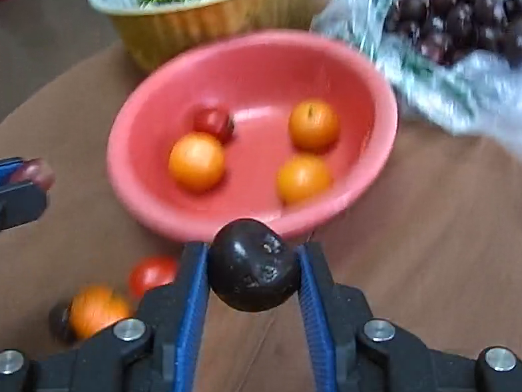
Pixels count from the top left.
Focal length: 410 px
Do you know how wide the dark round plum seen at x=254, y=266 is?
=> 2.8 cm
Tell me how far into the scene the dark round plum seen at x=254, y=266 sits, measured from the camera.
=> 11.0 cm
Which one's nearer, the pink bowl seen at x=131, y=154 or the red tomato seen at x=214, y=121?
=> The pink bowl
